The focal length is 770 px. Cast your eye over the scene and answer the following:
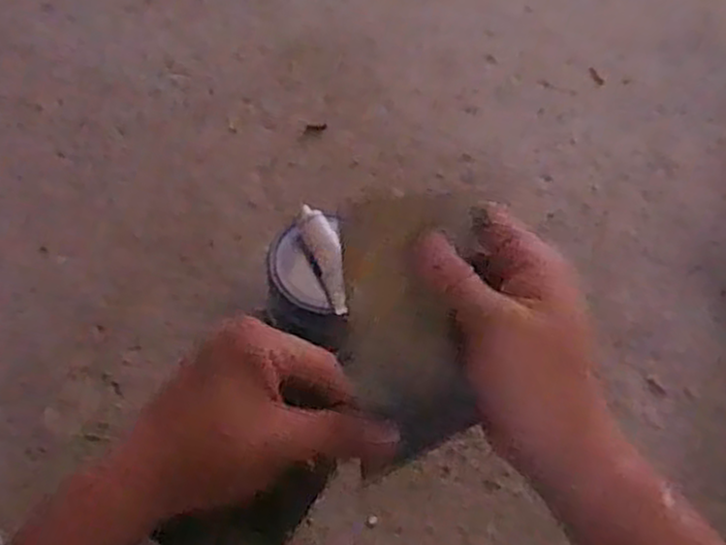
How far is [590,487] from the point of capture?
1.231ft

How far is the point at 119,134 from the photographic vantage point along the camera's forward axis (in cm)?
124.7

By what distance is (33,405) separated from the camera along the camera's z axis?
1026 millimetres

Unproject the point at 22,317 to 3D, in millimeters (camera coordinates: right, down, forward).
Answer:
(-503, 65, 1088)

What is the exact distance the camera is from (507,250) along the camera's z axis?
0.393 metres

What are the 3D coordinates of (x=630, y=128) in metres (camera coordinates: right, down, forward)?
(0.444, -0.247, 1.355)

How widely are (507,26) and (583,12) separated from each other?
0.499ft

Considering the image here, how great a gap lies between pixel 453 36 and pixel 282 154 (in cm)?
39.5

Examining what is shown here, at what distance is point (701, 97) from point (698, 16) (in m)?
0.196

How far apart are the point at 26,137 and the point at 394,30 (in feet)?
2.208

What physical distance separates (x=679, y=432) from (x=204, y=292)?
2.221ft

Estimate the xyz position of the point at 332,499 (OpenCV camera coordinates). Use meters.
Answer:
(-0.044, 0.293, 1.015)

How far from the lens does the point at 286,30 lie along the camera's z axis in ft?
4.568

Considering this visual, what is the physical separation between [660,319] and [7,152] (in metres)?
1.058

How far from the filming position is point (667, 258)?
1221 millimetres

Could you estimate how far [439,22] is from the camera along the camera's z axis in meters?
1.401

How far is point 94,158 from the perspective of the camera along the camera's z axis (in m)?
1.225

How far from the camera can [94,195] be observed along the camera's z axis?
46.81 inches
